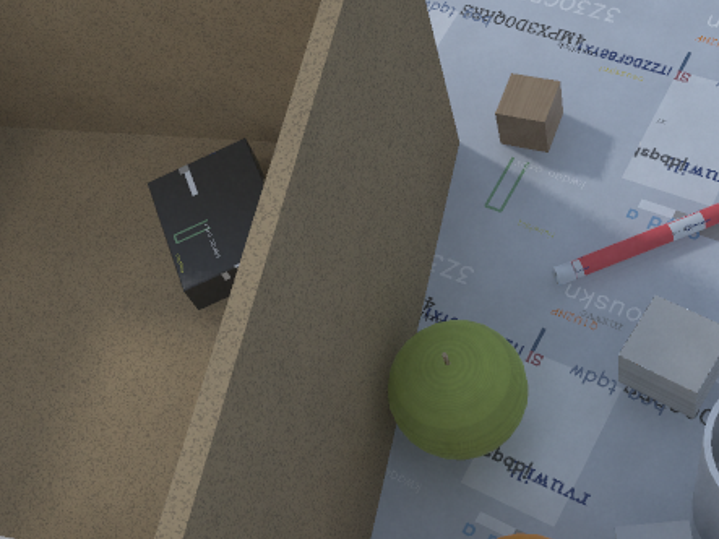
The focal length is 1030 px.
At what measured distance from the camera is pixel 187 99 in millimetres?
663

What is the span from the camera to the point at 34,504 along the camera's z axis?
59.3 cm

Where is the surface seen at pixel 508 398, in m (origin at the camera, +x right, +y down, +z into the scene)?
(0.074, 0.064, 0.507)

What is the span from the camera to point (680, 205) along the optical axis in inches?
23.45

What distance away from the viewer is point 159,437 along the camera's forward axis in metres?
0.596

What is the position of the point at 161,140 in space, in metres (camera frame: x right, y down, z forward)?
(-0.134, -0.087, 0.707)

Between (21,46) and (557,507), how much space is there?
426 millimetres

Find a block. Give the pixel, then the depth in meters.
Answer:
(674, 356), 0.516 meters

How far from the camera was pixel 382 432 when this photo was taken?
1.783 ft

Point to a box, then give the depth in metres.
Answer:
[210, 218], 0.631 metres

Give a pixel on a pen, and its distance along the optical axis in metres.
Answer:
[645, 242], 0.578 metres

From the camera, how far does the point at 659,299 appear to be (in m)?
0.532

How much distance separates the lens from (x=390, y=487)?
0.552 m

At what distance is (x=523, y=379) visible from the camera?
519 millimetres
